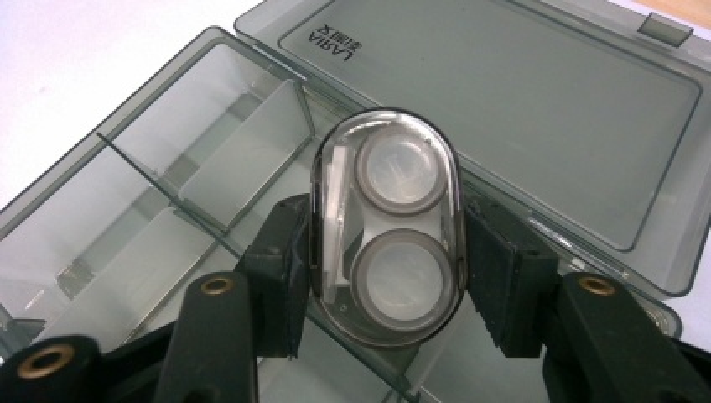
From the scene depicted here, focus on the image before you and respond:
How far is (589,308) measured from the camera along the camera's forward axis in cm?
6.0

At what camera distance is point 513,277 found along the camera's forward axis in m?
0.069

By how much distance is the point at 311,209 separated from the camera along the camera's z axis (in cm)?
8.9

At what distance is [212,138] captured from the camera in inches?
7.09

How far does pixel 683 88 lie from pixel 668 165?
0.146 ft

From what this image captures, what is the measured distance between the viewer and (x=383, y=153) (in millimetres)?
83

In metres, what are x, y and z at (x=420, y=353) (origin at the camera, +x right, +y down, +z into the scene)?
(0.025, 0.058, 0.139)

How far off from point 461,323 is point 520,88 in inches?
4.43

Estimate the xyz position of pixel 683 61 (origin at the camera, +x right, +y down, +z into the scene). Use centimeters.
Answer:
(15.6, -6.6, 17.3)

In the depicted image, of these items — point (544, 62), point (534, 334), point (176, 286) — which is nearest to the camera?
point (534, 334)

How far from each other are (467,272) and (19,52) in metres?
0.273

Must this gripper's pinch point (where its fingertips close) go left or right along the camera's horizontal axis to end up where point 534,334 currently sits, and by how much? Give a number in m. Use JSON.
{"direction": "right", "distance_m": 0.026}

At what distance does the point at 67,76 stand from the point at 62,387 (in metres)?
0.217

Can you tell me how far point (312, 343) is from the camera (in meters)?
0.143

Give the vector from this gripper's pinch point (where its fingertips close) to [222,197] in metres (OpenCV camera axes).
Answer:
(-0.061, -0.008, 0.032)

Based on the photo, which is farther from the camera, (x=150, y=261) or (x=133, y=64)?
(x=133, y=64)

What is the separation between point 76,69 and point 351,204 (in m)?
0.209

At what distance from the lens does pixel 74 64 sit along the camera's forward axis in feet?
0.671

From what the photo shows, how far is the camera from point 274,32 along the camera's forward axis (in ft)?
0.593

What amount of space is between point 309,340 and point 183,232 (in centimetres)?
6.4

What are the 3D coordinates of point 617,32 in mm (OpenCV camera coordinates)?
(132, -84, 181)

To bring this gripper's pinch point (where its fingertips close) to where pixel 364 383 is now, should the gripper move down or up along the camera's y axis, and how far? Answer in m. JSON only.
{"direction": "down", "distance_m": 0.062}

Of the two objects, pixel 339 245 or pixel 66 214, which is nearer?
pixel 339 245

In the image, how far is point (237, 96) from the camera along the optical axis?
18.6 centimetres

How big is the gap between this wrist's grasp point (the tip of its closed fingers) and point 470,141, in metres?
0.074

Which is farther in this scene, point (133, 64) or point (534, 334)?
point (133, 64)

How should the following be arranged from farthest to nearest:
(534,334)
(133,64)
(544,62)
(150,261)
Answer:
1. (133,64)
2. (544,62)
3. (150,261)
4. (534,334)
